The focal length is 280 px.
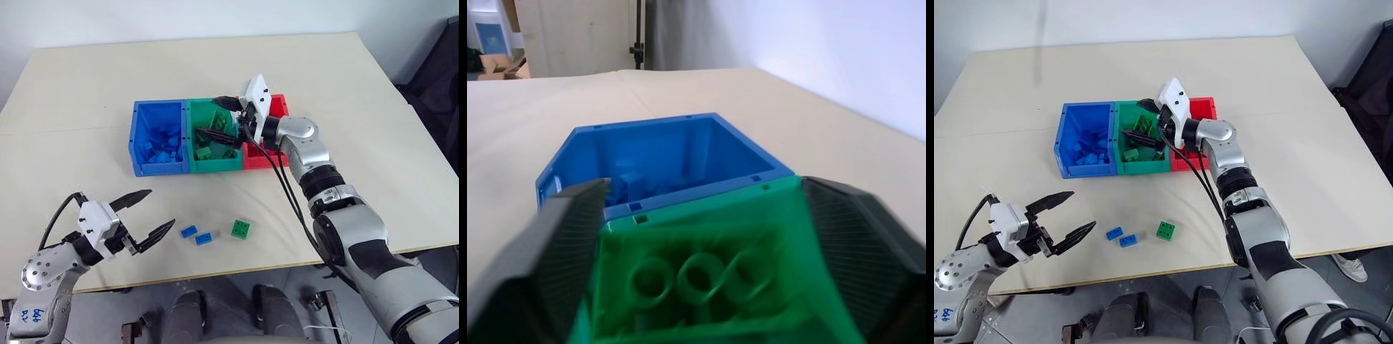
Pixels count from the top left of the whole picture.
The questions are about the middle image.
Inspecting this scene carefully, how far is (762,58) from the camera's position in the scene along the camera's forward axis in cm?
78.5

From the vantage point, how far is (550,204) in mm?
71

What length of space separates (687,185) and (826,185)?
0.22 m

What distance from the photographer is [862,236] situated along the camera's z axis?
0.07 meters

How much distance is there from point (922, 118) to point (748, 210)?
478 mm

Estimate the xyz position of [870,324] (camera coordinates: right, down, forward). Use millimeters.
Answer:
(42, 36, 65)

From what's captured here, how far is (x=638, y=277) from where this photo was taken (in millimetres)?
159

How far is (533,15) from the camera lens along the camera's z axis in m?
0.82

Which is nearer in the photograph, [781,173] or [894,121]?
[781,173]

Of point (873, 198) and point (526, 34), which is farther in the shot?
point (526, 34)

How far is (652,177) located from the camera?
285 millimetres

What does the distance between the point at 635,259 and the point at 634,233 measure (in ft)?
0.06

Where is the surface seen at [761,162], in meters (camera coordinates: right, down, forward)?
(0.057, -0.006, 0.233)

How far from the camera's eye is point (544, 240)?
2.34 inches

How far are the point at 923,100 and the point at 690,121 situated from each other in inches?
17.46

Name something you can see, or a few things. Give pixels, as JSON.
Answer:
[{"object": "long green block", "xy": [696, 279]}]

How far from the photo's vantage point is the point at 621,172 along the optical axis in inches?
10.57

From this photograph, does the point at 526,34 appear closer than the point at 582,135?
No
